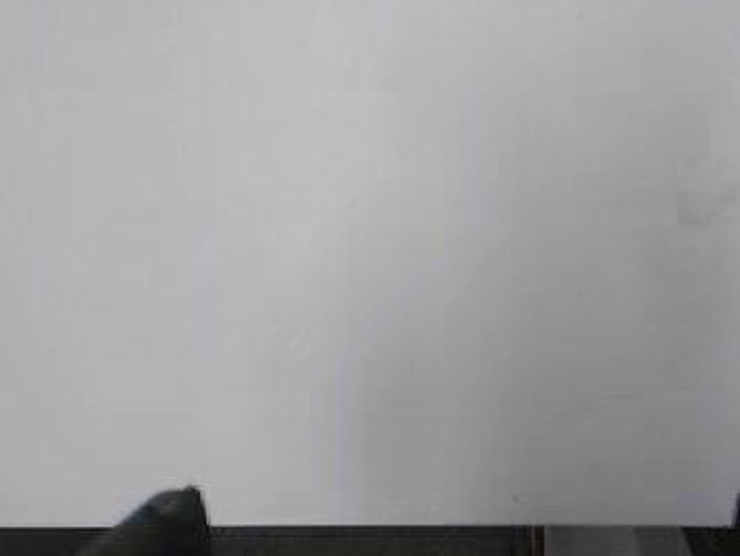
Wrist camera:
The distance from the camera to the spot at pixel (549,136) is 24.7 cm.
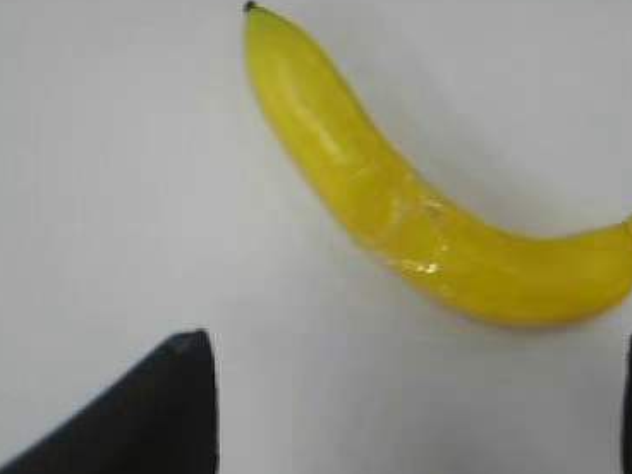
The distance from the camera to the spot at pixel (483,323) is 33.0 cm.
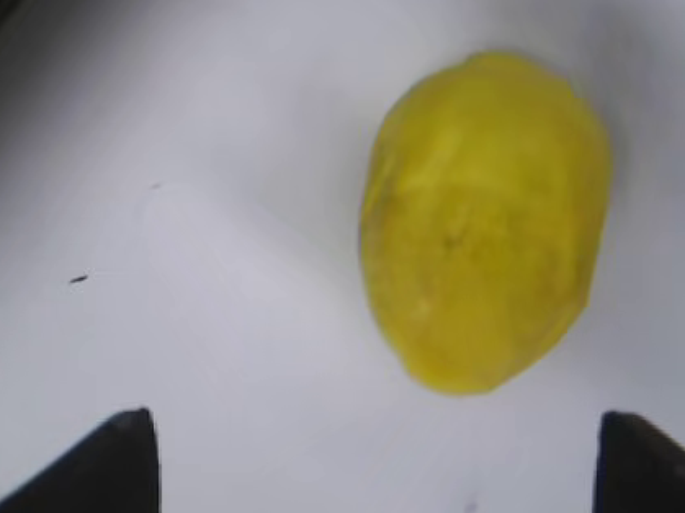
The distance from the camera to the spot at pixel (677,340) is 23.1 cm.
